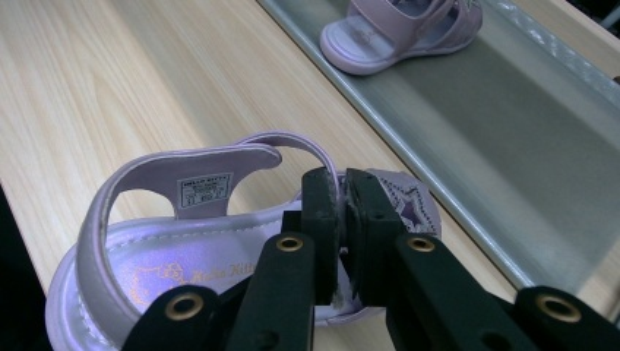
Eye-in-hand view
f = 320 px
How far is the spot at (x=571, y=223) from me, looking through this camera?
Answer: 23.2 centimetres
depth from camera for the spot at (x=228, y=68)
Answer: 24.1 centimetres
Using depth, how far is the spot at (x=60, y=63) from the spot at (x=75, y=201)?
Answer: 10.6 centimetres
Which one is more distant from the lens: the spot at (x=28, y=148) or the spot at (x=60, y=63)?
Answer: the spot at (x=60, y=63)
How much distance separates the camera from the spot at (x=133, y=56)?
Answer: 22.9 centimetres
